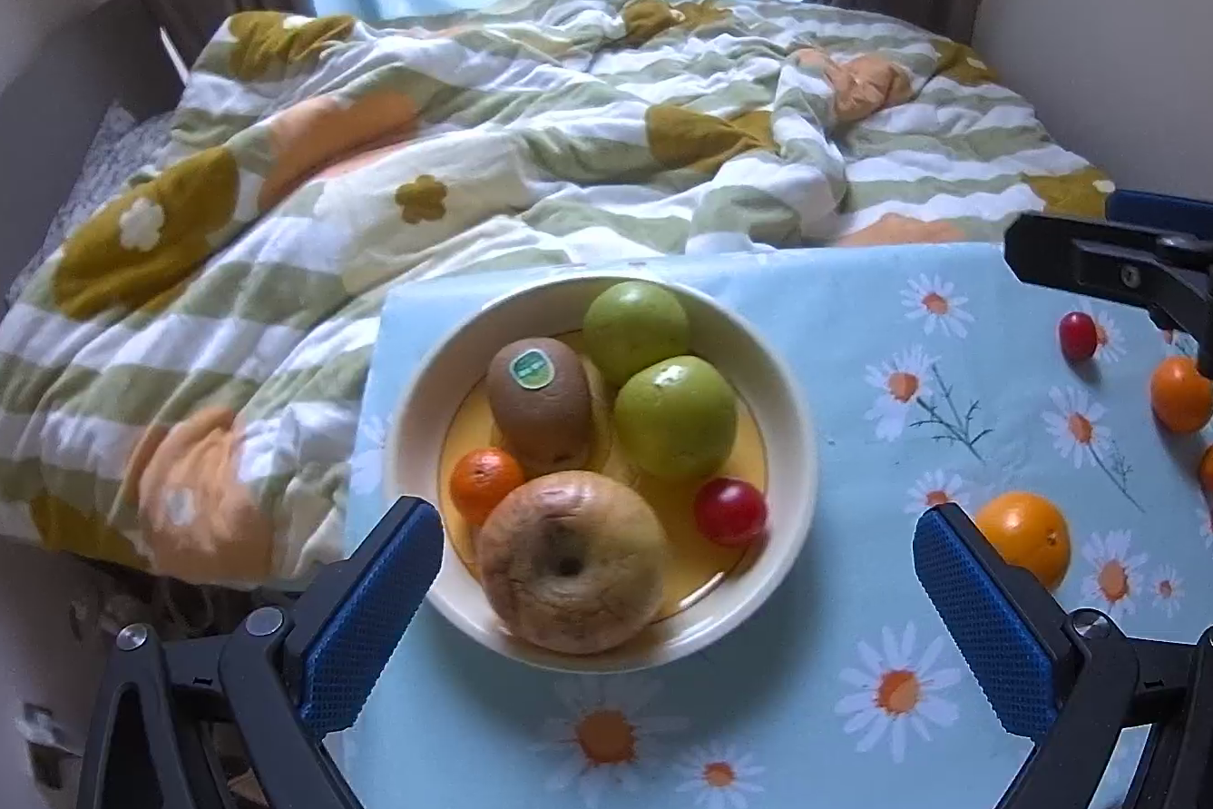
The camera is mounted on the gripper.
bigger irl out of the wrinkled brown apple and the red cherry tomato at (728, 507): the wrinkled brown apple
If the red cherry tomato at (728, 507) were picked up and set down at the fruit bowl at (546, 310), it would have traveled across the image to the left.
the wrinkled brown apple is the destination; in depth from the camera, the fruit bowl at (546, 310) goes closer
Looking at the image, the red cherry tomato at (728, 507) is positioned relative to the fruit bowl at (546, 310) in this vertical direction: down.
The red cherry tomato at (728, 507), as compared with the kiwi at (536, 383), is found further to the right in the image.
